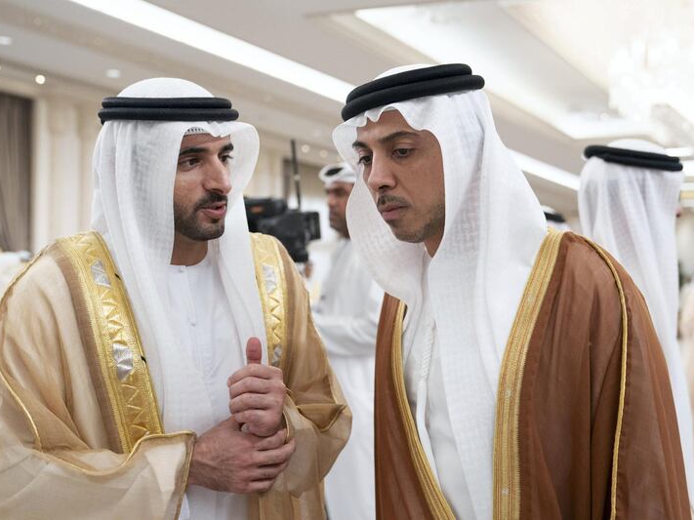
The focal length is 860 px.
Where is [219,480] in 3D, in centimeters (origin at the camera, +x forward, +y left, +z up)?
(182, 27, -47)

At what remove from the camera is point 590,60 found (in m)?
8.55

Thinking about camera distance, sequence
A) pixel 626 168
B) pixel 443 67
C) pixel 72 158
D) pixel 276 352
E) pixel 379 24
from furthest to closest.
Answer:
pixel 72 158
pixel 379 24
pixel 626 168
pixel 276 352
pixel 443 67

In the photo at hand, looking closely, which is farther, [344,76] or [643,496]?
[344,76]

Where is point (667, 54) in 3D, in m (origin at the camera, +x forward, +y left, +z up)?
(7.04, -2.62, 1.69)

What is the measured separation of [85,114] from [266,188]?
3.26 m

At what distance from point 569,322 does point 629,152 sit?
1.48 meters

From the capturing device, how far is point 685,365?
6103mm

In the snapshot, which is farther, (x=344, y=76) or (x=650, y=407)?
(x=344, y=76)

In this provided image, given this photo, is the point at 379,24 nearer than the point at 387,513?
No

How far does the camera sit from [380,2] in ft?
18.2

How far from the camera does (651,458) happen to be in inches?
57.5

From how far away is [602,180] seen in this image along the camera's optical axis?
2897 millimetres

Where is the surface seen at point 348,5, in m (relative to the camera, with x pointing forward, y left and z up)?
(5.66, -0.01, 1.69)

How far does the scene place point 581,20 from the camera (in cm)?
733

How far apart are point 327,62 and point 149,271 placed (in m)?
5.53

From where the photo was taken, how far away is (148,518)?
1741mm

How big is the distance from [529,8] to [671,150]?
6.36 m

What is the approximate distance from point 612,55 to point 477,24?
1.88 m

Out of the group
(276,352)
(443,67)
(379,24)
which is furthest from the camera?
(379,24)

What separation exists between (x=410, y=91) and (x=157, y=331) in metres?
0.75

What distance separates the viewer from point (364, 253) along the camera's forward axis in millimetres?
2014

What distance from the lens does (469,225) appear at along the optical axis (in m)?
1.74
